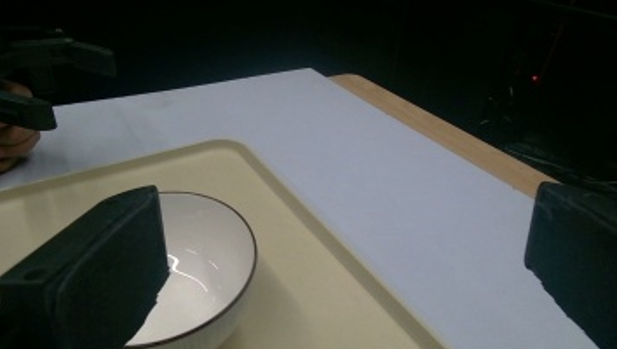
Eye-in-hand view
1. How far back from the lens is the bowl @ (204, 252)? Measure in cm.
24.0 centimetres.
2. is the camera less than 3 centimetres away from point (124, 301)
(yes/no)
No.
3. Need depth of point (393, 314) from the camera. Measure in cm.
26.5 centimetres.
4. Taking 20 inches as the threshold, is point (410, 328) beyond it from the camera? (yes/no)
No.
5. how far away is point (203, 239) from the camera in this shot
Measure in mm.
246 millimetres.
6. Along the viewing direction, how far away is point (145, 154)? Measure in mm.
390 millimetres.
